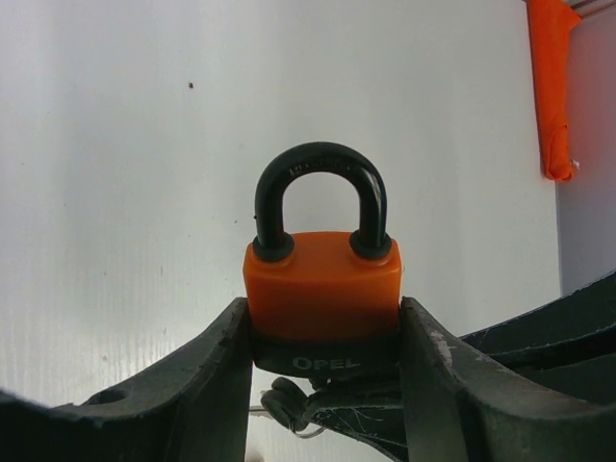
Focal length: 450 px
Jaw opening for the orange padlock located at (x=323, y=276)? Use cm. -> 4.0cm, roughly.
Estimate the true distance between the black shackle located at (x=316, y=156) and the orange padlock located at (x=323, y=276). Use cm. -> The distance is about 3.1cm.
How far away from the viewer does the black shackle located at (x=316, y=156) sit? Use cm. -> 10.1cm from the camera.
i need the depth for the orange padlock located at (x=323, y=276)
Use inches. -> Around 4.5in.
